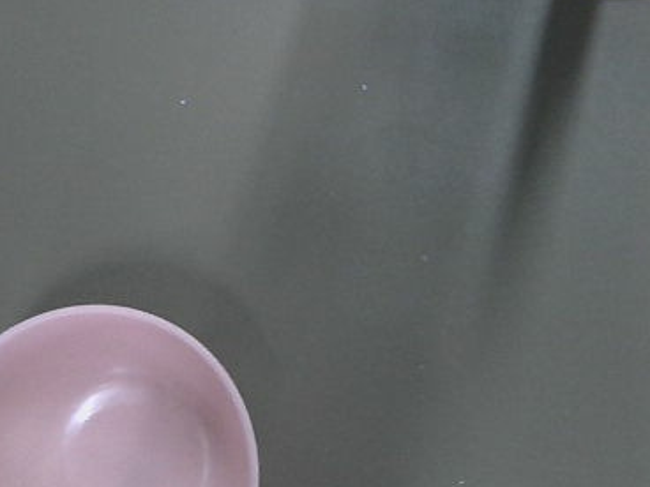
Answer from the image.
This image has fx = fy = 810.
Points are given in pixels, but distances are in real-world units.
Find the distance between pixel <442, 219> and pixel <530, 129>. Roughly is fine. 65 mm
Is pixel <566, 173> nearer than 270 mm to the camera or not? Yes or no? no
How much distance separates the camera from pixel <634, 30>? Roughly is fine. 411 mm
